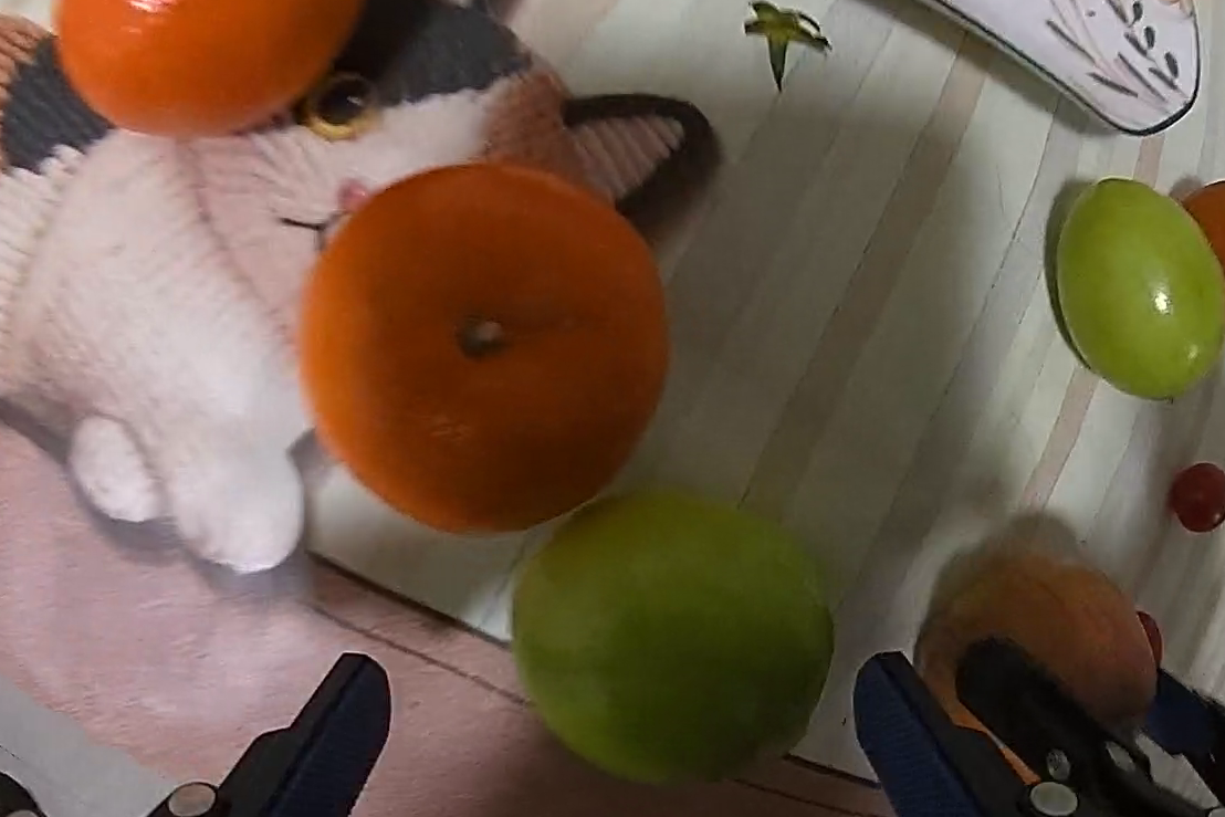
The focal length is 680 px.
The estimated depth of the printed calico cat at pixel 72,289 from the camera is 10.8 centimetres.
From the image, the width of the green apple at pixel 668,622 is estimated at 5.7 centimetres.
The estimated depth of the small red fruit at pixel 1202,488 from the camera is 17.8 centimetres.
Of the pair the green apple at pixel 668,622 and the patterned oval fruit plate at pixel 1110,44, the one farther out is the patterned oval fruit plate.
